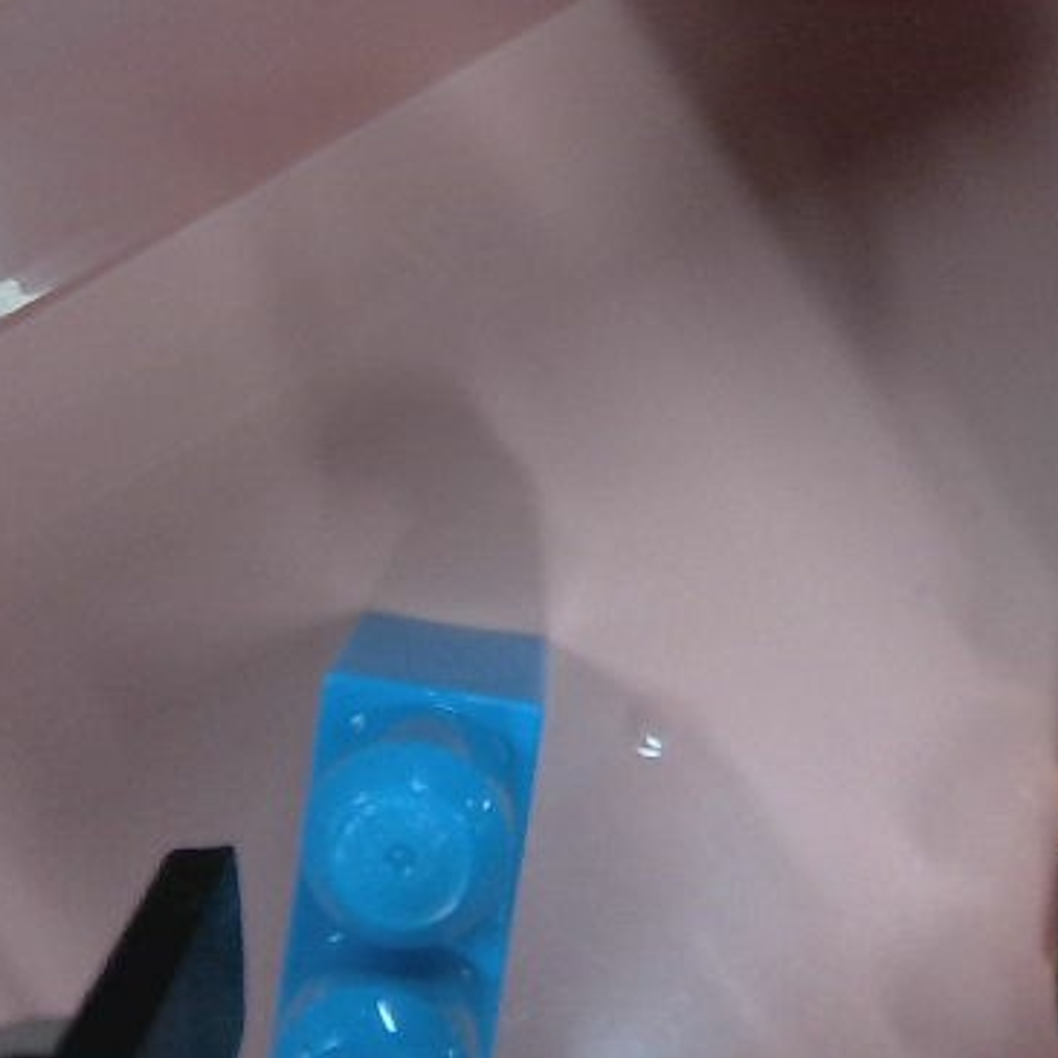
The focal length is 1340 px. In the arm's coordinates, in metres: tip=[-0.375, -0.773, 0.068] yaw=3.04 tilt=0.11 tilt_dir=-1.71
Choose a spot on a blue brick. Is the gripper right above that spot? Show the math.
Blue brick: pixel (433, 711)
Where the gripper would land: (627, 712)
Gap right in the picture ≈ -0.030 m
Gap up in the picture ≈ 0.010 m
Picture right, in the arm's axes = (cos(yaw), sin(yaw)) = (cos(3.04), sin(3.04)) = (-0.995, 0.101)
Picture up, in the arm's axes = (-sin(yaw), cos(yaw)) = (-0.101, -0.995)
Move = gap right × picture right + gap up × picture up = -0.030 × (-0.995, 0.101) + 0.010 × (-0.101, -0.995) = (0.029, -0.013) m
Goal = tip + move = (-0.375, -0.773) + (0.029, -0.013) = (-0.346, -0.786) m
Distance to move = √(0.029² + (-0.013)²) = 0.032 m
Lined up (within 0.02 m)? 0.032 ≥ 0.02, so no
